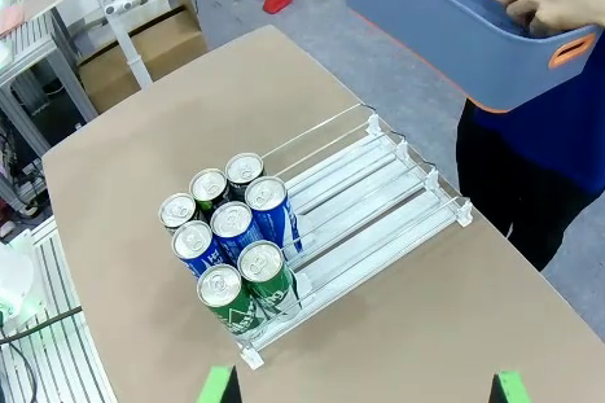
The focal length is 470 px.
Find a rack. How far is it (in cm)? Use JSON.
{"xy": [367, 204], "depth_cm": 69.9}
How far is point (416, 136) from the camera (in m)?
1.940
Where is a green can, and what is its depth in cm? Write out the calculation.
Position in the image: (272, 284)
Opposite edges: (251, 291), (290, 271)
Size in the image = sqrt((290 - 251)^2 + (291 - 271)^2) = 44 px
Actual size ≈ 5.0 cm
Distance from the camera = focal length * actual size / size in the image = 470 * 5.0 / 44 = 53.4 cm
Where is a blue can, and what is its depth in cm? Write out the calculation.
Position in the image: (267, 195)
Opposite edges: (259, 226), (292, 209)
Size in the image = sqrt((292 - 259)^2 + (226 - 209)^2) = 37 px
Actual size ≈ 4.5 cm
Distance from the camera = focal length * actual size / size in the image = 470 * 4.5 / 37 = 57.2 cm
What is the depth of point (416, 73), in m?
2.130
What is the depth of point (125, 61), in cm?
175.1
